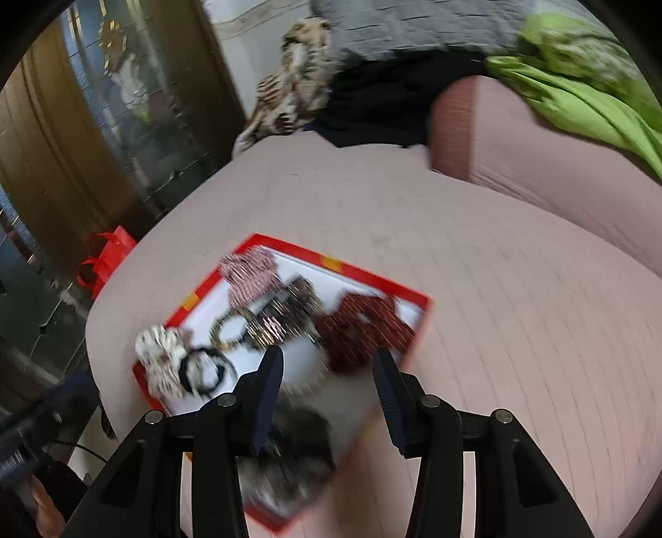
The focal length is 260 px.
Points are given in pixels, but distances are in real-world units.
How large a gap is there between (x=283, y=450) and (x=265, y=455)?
0.049 feet

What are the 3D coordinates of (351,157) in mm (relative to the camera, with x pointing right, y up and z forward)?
(52, 270, 489)

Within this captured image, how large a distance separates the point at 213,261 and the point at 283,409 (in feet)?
0.955

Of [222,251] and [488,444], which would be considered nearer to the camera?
[488,444]

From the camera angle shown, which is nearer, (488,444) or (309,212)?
(488,444)

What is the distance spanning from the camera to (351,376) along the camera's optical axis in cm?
23.0

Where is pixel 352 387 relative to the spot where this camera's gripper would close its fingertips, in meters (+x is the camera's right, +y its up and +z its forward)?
(0.023, -0.059, 0.094)

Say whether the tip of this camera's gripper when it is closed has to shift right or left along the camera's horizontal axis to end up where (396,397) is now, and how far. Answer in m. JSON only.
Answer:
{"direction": "right", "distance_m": 0.025}

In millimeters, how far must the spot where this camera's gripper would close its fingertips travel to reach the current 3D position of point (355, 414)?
116

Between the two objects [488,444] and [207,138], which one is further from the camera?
[207,138]

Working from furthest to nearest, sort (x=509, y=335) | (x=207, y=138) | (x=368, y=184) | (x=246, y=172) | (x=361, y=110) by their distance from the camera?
1. (x=207, y=138)
2. (x=246, y=172)
3. (x=361, y=110)
4. (x=368, y=184)
5. (x=509, y=335)

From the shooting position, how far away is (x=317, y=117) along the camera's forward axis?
0.611 m

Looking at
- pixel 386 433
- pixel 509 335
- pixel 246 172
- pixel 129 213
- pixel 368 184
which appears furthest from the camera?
pixel 129 213

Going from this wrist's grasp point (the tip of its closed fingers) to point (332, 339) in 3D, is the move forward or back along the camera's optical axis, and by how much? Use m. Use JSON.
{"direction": "forward", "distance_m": 0.105}

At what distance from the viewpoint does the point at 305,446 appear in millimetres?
164

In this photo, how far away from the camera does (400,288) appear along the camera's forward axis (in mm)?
254

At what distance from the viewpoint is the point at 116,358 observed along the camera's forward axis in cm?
30.8

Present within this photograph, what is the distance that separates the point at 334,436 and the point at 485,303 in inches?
8.48

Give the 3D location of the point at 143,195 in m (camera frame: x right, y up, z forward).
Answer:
(-0.693, 0.342, 0.736)

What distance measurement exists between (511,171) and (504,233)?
0.161 metres

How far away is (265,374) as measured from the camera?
9.5cm

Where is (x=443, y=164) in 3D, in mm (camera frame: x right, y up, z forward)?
(239, 248, 441)

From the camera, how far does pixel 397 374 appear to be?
10.0 centimetres

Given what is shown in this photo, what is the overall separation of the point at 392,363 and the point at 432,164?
50.4cm

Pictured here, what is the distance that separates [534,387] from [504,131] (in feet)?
1.385

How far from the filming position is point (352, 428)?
0.201 metres

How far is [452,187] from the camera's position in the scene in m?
0.398
